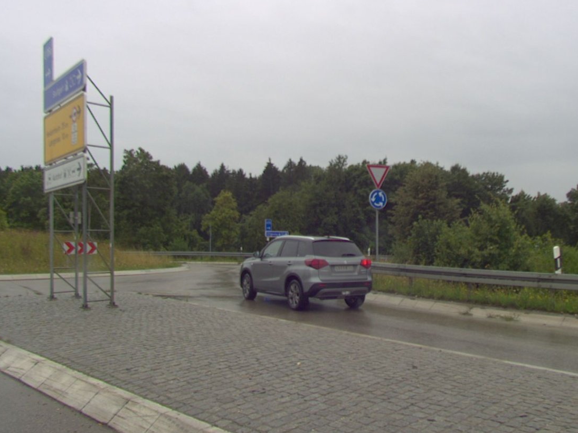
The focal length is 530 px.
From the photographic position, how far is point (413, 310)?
43.3 ft

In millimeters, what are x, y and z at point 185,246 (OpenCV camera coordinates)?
(-10079, 2879, 52332)

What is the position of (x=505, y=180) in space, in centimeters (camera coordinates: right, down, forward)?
(2949, -473, 6980)

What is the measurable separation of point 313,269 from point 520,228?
9.26 m

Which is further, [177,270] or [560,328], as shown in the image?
[177,270]

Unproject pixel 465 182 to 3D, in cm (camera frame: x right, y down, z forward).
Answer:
(2292, -434, 6666)

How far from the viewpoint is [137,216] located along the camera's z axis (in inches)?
2216

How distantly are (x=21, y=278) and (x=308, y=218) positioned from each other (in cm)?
4453

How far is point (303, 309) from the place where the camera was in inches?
427

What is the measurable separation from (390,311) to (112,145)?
8.10 m

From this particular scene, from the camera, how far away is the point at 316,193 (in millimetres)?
61470

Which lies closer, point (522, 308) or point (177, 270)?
point (522, 308)

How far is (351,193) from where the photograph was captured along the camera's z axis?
201ft

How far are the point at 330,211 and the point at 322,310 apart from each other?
165 feet

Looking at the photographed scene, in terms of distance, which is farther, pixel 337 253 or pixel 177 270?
pixel 177 270

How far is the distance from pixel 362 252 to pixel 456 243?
824 centimetres

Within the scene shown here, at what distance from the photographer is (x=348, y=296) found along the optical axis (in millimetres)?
11305

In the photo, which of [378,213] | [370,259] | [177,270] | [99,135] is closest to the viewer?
[99,135]

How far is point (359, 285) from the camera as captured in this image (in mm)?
10924

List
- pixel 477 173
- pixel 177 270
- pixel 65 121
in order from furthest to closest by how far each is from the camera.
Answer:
1. pixel 477 173
2. pixel 177 270
3. pixel 65 121

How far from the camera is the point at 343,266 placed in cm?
1096

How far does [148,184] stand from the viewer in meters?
56.5

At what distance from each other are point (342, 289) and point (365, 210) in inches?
2060
